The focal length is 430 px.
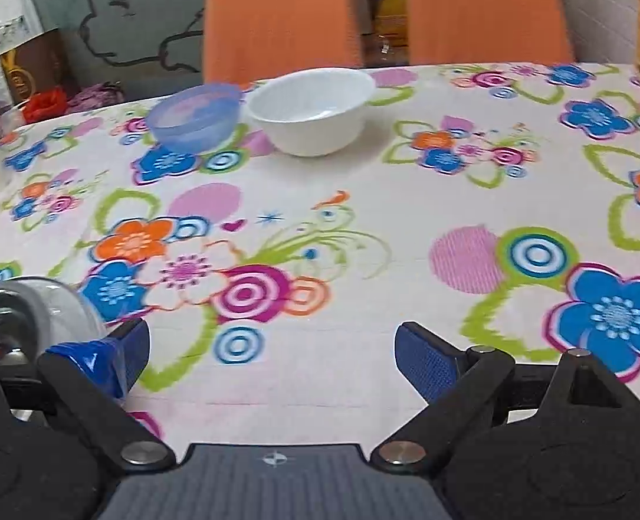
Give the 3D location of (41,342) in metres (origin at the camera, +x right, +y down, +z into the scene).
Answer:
(-0.126, 0.041, 0.171)

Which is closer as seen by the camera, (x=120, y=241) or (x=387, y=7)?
(x=120, y=241)

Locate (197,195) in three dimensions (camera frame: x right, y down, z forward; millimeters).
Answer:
(-102, -53, 356)

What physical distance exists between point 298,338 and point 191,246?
0.393ft

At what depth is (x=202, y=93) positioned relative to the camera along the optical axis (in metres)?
0.43

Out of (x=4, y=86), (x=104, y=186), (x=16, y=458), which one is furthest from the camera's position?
(x=4, y=86)

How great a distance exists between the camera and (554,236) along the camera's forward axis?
0.26 m

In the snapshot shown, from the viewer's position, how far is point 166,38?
140.3 cm

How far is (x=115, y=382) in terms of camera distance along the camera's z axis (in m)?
0.10

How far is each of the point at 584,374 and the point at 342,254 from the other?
0.20 metres

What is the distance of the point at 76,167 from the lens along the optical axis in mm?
442

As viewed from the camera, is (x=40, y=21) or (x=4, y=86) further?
(x=4, y=86)

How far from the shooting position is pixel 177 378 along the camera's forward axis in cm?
22.6

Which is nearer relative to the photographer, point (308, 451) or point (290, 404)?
point (308, 451)

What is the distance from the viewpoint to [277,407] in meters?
0.21

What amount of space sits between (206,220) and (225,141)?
0.413 feet

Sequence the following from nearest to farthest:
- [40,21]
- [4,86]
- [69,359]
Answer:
[69,359], [40,21], [4,86]

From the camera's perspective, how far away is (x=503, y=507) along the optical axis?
1.83 inches

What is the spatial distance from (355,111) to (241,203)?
0.11 m

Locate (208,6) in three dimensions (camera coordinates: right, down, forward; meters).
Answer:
(-0.244, -0.569, 0.856)

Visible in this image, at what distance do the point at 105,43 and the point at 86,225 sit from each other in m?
1.48

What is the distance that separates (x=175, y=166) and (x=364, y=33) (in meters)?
0.90

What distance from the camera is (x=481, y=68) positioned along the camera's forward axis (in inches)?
18.44
